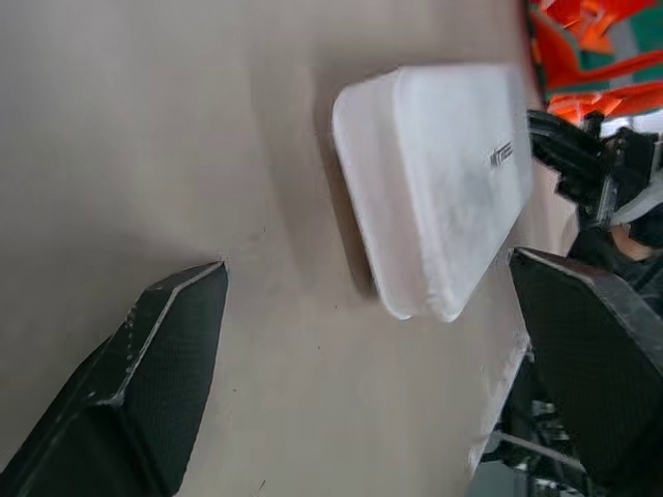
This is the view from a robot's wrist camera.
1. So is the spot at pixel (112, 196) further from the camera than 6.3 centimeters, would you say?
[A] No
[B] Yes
[B]
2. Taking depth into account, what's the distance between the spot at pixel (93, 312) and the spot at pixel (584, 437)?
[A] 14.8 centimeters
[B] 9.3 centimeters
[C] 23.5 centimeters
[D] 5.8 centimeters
[B]
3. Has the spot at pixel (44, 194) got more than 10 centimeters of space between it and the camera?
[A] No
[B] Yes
[A]
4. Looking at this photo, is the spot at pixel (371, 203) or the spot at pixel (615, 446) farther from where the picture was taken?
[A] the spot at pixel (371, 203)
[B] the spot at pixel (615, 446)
[A]
